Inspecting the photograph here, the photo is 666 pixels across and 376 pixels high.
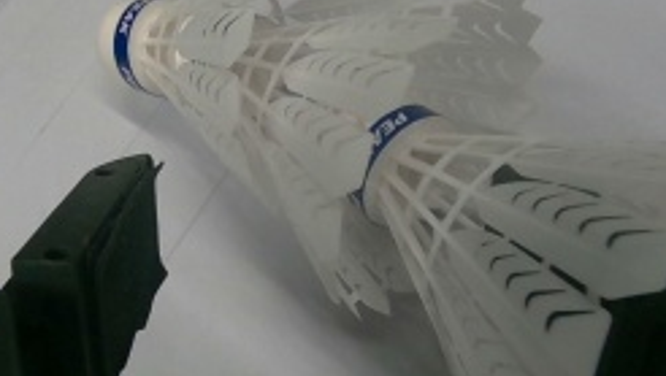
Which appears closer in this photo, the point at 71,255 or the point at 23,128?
the point at 71,255

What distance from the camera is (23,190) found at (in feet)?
0.538

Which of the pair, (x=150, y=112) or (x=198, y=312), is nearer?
(x=198, y=312)

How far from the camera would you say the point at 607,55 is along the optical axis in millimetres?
145

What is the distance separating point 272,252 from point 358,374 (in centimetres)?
3.5

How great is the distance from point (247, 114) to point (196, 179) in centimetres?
4.7

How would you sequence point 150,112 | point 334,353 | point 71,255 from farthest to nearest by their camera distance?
point 150,112 → point 334,353 → point 71,255

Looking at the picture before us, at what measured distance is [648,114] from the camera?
13.9 centimetres

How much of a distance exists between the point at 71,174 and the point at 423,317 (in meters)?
0.105

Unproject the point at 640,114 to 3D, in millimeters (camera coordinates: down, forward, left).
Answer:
(-16, 139, -69)

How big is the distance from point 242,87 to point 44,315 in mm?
61

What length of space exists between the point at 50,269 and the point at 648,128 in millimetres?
127

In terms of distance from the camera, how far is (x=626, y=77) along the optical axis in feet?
0.468

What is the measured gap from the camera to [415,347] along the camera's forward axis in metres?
0.130

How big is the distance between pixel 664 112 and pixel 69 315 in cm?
13.0

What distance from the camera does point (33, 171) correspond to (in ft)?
0.543

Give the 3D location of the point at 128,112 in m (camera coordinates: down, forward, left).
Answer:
(-0.022, 0.166, 0.060)

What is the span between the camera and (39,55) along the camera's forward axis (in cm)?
18.1

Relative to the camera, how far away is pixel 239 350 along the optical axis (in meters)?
0.136

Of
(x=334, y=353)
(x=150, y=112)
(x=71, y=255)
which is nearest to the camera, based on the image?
(x=71, y=255)

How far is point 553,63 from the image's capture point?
14.7 centimetres

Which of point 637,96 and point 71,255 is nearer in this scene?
point 71,255

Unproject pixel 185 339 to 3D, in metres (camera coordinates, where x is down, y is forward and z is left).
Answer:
(0.037, 0.140, 0.036)
